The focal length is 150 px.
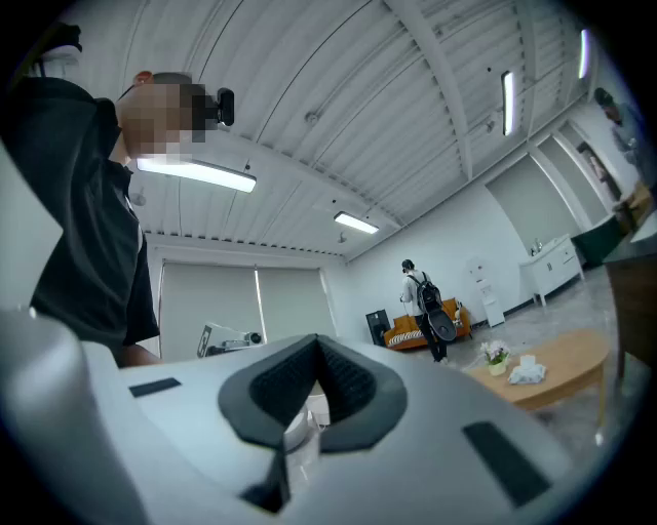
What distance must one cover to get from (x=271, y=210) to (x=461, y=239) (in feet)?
12.330

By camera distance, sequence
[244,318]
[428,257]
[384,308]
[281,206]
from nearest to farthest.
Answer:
[281,206], [244,318], [428,257], [384,308]

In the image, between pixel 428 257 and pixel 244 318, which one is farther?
pixel 428 257

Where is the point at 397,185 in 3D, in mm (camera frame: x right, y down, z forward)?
(1375, -1331, 2377)

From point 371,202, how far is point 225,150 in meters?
2.385

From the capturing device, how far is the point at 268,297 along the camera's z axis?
3.022 meters

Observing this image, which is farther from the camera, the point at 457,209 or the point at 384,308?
the point at 384,308

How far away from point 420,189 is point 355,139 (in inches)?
74.37

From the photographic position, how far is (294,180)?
1895 millimetres

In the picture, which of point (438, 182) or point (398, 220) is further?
point (398, 220)

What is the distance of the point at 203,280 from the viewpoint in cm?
237.8

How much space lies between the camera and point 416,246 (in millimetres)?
3314

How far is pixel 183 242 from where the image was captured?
211.9 cm

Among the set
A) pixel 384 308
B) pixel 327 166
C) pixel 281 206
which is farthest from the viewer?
pixel 384 308

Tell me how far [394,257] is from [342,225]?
1.690 metres

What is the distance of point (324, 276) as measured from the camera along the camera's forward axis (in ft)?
13.440

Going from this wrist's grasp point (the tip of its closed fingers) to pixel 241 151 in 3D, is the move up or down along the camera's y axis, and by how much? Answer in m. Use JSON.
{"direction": "up", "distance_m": 1.126}

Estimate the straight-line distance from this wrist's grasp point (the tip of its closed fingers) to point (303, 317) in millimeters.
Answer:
3423

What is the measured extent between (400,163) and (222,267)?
357.7 centimetres

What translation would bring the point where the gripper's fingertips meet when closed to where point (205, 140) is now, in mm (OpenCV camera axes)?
(-1039, -1160, 900)

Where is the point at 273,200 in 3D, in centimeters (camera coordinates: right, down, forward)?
(-66.6, -87.9, 211.2)

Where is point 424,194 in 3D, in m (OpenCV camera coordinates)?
(2.225, -1.411, 2.749)

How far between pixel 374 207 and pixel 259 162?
2028 mm

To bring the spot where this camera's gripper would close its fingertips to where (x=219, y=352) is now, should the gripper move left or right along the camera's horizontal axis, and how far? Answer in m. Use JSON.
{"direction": "left", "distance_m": 0.131}

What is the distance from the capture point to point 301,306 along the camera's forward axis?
3.389m

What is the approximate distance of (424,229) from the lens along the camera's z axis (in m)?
3.173

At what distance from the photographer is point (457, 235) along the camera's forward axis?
2617mm
